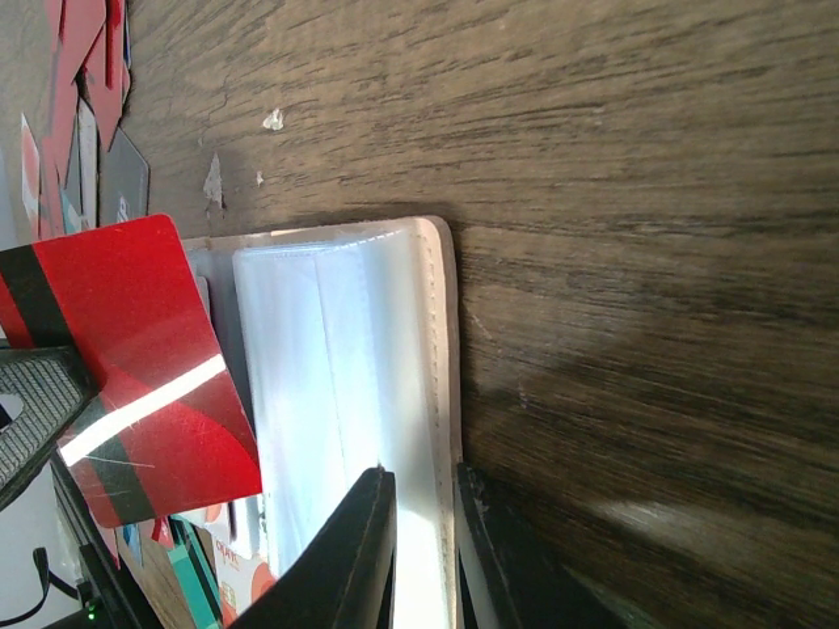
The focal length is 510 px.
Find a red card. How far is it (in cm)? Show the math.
Pixel: (161, 446)
Edges: (72, 236), (175, 511)
Size in the image = √((175 - 72)² + (511 - 236)²) = 294 px
True size ≈ 8.3 cm
Depth = focal length · true size / size in the image = 510 · 8.3 / 294 = 14.4 cm
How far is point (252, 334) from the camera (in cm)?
13.3
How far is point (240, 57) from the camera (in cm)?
13.7
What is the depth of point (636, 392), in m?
0.07
